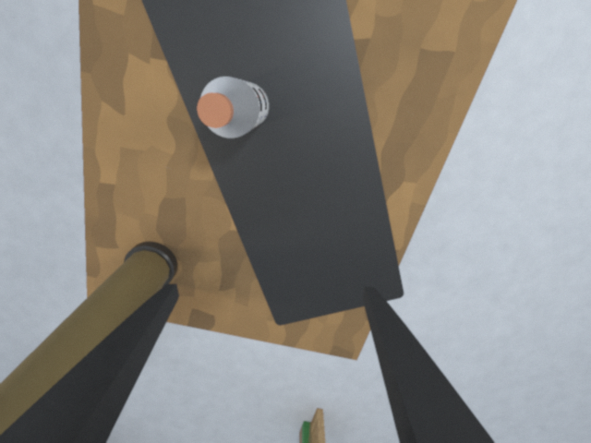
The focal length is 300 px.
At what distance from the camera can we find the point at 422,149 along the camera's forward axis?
46.8 centimetres

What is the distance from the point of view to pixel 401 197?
499 millimetres

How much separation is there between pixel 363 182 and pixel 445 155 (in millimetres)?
133

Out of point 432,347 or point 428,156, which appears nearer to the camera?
point 428,156

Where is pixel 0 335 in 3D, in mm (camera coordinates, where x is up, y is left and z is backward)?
(-591, 1529, -1542)

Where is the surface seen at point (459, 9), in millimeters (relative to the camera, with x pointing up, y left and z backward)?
(282, -218, -397)

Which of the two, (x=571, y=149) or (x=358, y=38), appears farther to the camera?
(x=571, y=149)

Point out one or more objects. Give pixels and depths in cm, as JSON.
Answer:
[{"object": "bottle", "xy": [241, 102], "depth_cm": 29.6}]

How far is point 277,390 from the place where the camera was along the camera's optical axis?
166.8cm

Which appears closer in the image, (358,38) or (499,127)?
(358,38)

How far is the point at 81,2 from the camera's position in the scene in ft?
1.31

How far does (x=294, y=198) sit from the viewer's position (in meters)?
0.50

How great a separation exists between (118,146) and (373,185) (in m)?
0.41

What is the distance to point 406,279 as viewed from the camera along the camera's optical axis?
137.2 centimetres

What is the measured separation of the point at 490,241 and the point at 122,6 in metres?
1.45

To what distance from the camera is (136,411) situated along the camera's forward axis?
1.75 m

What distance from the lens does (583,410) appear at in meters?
1.69

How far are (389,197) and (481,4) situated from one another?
0.28m
